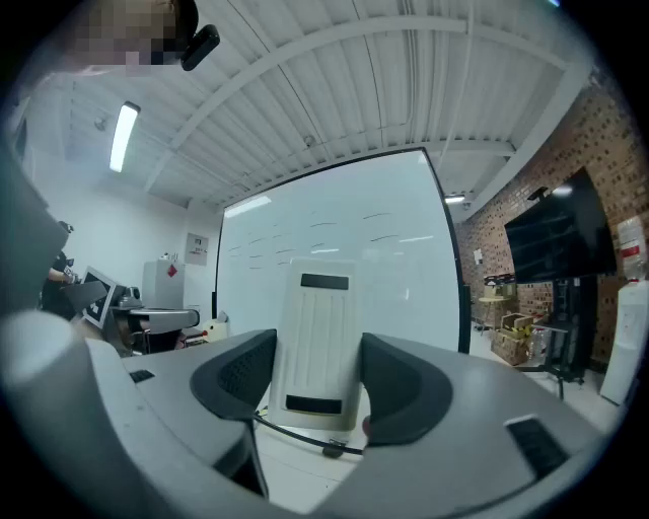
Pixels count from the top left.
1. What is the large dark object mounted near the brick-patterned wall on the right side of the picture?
It is a flat-screen display.
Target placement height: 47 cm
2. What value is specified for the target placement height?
The specified target placement height is 47 cm.
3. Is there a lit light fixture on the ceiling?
Yes, there is.
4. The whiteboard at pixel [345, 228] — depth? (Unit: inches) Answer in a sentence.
From the viewpoint of this photo, the whiteboard at pixel [345, 228] is 23.2 in away.
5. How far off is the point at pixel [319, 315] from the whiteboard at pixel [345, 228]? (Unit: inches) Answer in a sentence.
Between the whiteboard at pixel [345, 228] and the point at pixel [319, 315], the distance is 21.0 in.
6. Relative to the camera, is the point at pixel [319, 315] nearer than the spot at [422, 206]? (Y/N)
Y.
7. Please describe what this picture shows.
The picture is a wide-angle view of an indoor workspace, with grey and black gripper parts in the foreground, a large board behind them, a brick-patterned wall on the right and a white ribbed ceiling above.
